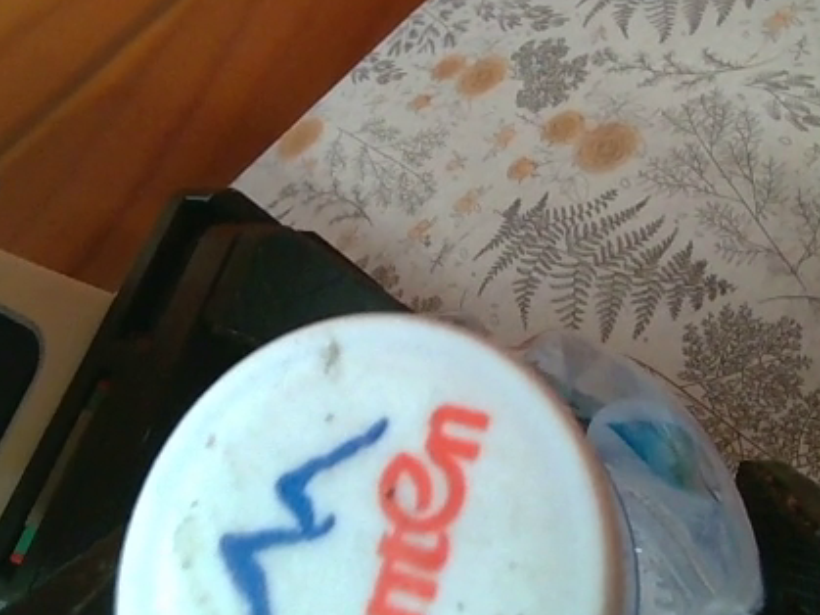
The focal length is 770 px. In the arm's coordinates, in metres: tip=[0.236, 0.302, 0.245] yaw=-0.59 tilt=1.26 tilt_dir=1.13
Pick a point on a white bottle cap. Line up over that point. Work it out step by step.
White bottle cap: pixel (376, 520)
Going straight down, the gripper lands at: (488, 503)
Error right in the image ≈ 0.004 m
Error up in the image ≈ -0.015 m
Image right, in the arm's axes = (cos(yaw), sin(yaw)) = (cos(-0.59), sin(-0.59)) = (0.831, -0.556)
Image up, in the arm's axes = (-sin(yaw), cos(yaw)) = (0.556, 0.831)
Move = error right × image right + error up × image up = 0.004 × (0.831, -0.556) + (-0.015) × (0.556, 0.831) = (-0.005, -0.015) m
New position = tip + move = (0.236, 0.302) + (-0.005, -0.015) = (0.231, 0.287) m
Distance to move = √((-0.005)² + (-0.015)²) = 0.016 m
Already lined up (within 0.02 m)? 0.016 < 0.02, so yes
